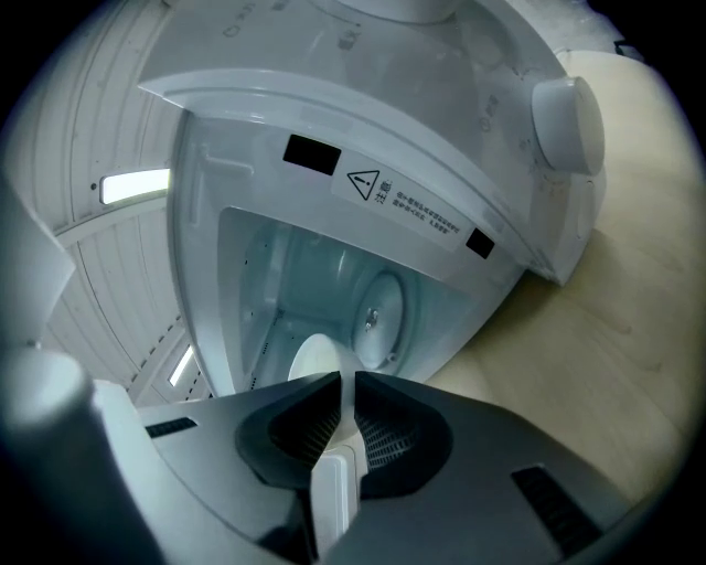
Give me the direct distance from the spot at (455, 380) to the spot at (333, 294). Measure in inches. 12.3 in
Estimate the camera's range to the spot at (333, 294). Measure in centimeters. I'd say 41.0 cm.
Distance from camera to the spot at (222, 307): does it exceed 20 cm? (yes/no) no
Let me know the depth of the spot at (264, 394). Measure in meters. 0.065 m, roughly.
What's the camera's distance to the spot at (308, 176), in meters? About 0.064 m.
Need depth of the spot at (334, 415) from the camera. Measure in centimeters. It's roughly 9.4 cm from the lens.
